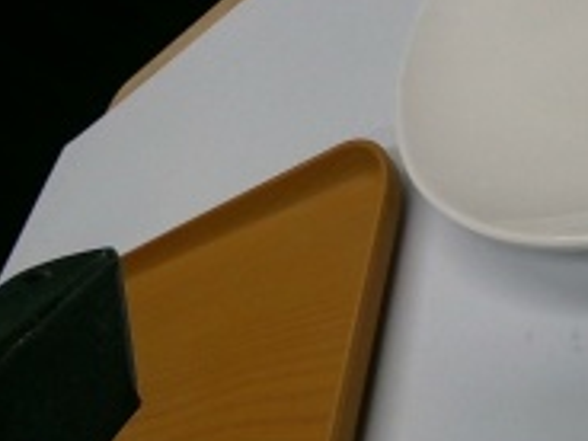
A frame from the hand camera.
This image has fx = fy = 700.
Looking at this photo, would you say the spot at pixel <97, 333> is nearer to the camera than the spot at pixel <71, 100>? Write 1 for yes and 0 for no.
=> 1
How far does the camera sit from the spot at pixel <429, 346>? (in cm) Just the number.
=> 19
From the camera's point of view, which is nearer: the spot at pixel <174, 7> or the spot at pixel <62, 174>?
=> spot at pixel <62, 174>
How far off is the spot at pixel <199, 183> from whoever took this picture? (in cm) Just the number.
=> 41
